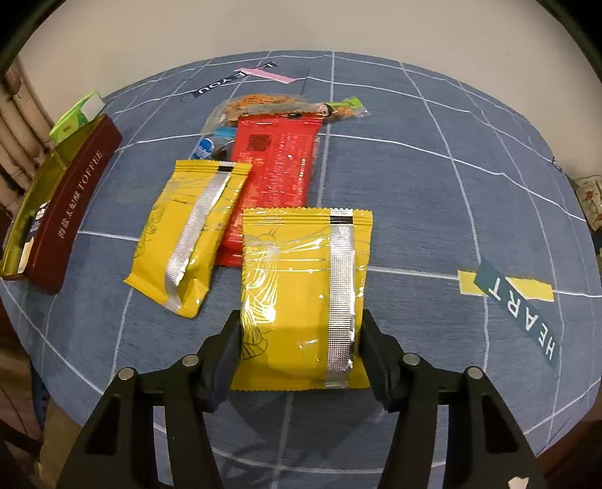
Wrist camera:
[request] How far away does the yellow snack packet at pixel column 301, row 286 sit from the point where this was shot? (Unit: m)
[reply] Approximately 0.111 meters.
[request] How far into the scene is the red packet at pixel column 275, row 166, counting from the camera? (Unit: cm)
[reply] Approximately 13.5 centimeters.
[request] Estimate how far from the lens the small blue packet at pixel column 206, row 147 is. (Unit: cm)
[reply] Approximately 15.3 centimeters.
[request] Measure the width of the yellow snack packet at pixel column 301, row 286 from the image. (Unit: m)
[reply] Approximately 0.060 meters.
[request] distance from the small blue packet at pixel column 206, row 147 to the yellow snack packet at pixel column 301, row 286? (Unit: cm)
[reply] Approximately 12.7 centimeters.
